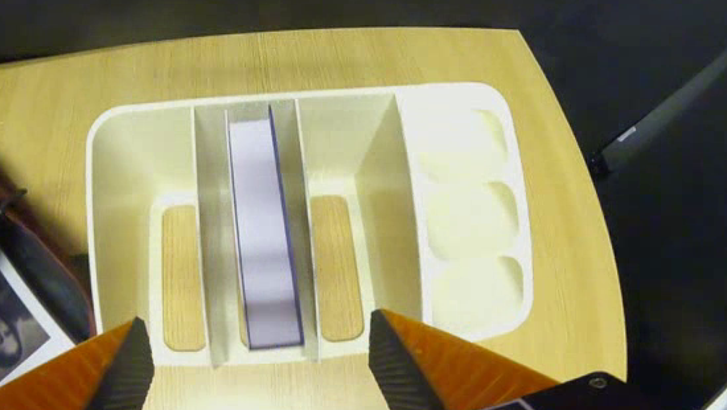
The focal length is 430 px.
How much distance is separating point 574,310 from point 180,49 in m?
0.688

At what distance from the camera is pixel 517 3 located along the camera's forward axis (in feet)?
1.748

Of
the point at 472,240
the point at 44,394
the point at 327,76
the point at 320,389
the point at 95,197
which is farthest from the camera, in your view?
the point at 327,76

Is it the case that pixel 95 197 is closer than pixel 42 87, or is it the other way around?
pixel 95 197

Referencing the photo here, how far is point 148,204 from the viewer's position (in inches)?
16.52

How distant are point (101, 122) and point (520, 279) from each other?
0.373 metres

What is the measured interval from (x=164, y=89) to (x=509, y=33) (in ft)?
1.920

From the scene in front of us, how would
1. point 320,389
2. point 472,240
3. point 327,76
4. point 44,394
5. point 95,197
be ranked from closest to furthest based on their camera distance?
point 44,394, point 95,197, point 472,240, point 320,389, point 327,76

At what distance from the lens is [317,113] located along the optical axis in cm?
35.1

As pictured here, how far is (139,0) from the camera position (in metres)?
0.380

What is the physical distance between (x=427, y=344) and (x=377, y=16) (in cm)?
54.0

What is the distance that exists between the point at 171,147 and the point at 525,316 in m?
0.358

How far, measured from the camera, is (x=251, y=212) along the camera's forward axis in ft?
0.809

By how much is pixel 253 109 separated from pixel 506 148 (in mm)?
219

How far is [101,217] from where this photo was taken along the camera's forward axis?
0.969ft

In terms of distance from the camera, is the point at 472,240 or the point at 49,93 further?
the point at 49,93

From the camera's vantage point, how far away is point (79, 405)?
8.0cm

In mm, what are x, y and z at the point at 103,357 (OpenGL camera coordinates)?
(-75, -58, -106)

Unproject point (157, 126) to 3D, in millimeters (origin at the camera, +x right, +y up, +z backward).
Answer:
(-164, 71, -308)

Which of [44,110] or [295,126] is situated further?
[44,110]

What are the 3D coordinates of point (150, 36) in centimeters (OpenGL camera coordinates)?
(-27.7, 25.7, -47.5)

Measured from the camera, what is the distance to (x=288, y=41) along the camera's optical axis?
1.874 ft

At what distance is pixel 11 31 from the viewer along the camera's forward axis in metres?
0.358
